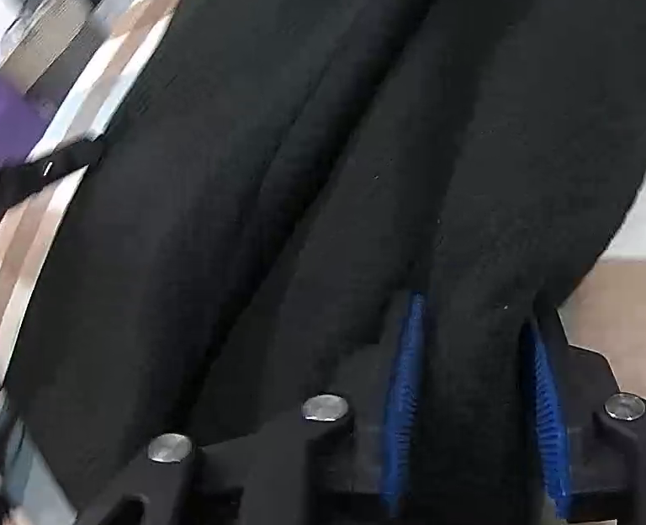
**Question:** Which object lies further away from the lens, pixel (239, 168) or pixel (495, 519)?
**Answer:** pixel (239, 168)

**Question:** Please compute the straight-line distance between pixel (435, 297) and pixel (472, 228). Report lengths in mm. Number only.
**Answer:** 22

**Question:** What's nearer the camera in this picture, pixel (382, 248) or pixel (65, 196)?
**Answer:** pixel (382, 248)

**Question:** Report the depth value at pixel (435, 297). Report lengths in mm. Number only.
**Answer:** 131

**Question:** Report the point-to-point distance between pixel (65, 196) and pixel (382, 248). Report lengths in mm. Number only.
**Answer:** 313

